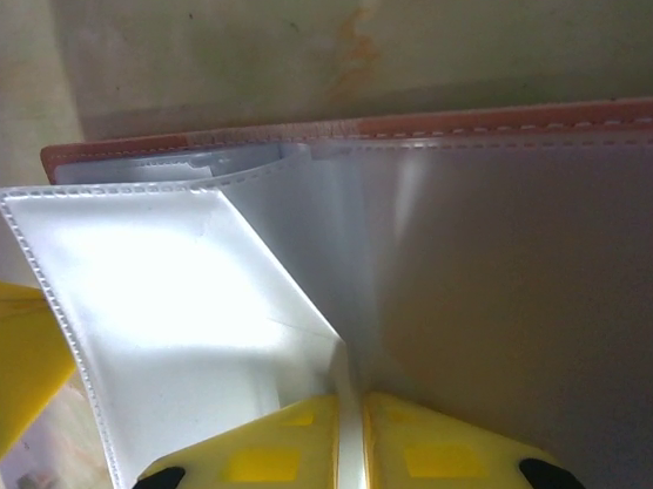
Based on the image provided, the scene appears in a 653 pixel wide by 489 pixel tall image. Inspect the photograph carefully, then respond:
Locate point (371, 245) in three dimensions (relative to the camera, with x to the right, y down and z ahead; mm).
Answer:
(8, 0, 81)

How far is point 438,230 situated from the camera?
7.4 centimetres

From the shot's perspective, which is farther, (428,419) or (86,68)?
(86,68)

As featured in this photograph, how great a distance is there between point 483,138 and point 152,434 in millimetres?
104

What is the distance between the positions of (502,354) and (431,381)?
0.051ft

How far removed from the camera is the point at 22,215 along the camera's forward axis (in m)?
0.090

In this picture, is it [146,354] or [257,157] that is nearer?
[257,157]

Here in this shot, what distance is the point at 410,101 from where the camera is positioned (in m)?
0.070

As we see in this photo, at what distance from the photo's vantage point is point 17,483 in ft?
1.092

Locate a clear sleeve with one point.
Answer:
[176,294]

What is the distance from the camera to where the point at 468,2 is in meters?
0.060

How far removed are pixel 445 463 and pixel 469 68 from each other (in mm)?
60

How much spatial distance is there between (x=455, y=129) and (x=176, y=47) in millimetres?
63

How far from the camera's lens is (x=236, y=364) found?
0.320ft

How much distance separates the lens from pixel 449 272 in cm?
7.5

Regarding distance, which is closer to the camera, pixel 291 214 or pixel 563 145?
pixel 563 145

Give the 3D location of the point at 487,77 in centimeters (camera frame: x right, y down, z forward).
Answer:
(2.2, -2.3, 6.2)

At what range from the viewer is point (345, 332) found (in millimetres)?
89
